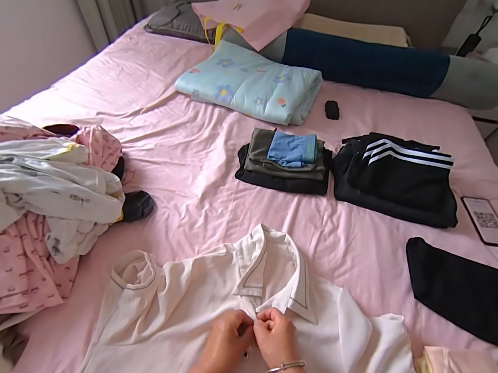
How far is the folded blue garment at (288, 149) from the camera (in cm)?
76.1
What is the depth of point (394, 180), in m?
0.67
